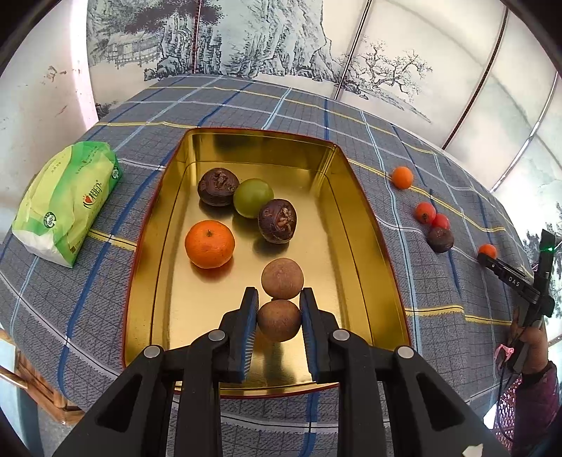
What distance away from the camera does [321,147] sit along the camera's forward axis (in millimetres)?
235

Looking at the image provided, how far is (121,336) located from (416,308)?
27.3 centimetres

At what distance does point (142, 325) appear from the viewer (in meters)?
0.111

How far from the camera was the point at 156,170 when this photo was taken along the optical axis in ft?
0.728

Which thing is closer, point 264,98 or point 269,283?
point 269,283

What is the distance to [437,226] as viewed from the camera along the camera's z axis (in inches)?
9.54

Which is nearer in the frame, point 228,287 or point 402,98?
point 228,287

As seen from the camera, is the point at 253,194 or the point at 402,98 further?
the point at 402,98

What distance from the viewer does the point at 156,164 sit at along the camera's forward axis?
0.229 metres

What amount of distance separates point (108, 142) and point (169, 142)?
12.6 centimetres

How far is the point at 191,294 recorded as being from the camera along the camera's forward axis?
0.509 ft

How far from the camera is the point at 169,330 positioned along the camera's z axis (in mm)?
136

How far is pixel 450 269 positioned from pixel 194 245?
30.8 cm

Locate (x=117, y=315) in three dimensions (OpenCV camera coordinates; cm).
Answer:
(-12.7, 6.1, 12.7)

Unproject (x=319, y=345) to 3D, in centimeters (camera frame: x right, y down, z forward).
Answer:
(1.5, 3.9, 7.2)

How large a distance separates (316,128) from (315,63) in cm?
39.1

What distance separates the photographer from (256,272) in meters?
0.178

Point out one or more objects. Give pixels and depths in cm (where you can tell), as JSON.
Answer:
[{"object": "green fruit", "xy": [254, 198], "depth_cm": 18.2}, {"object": "green tissue pack", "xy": [67, 200]}, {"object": "gold tin", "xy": [365, 225], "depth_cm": 18.0}, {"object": "round brown fruit", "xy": [279, 321], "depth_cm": 10.0}, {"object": "mandarin", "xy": [210, 243], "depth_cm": 14.9}]
